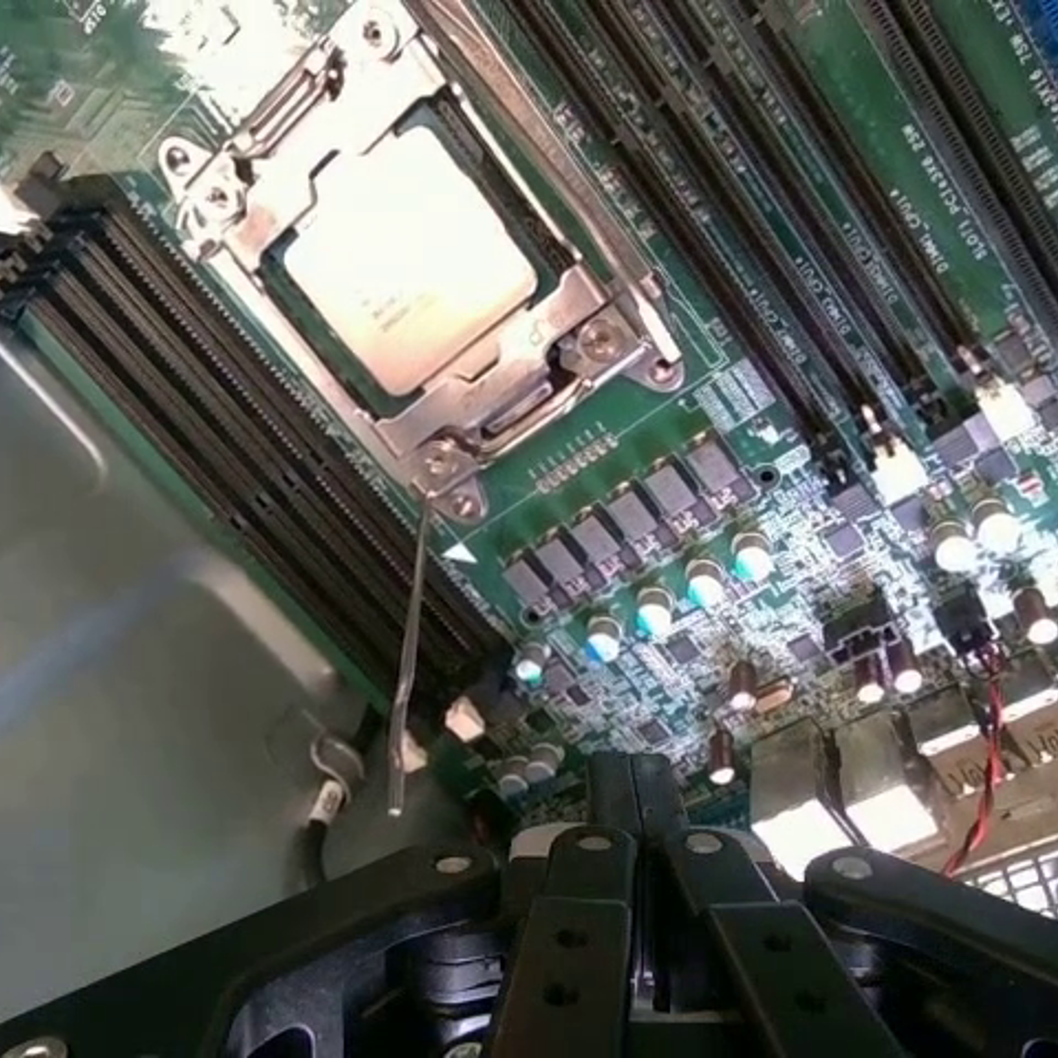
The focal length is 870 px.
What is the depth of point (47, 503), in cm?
19.4
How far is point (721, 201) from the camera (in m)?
0.163
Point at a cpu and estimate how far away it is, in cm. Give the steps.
Pixel: (406, 254)
Opposite edges: (330, 165), (470, 341)
Apparent span = sqrt((470 - 330)^2 + (341 - 165)^2) = 225 px
Real span: about 4.3 cm
Depth = focal length * real span / apparent span = 870 * 4.3 / 225 = 16.6 cm
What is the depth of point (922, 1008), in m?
0.094
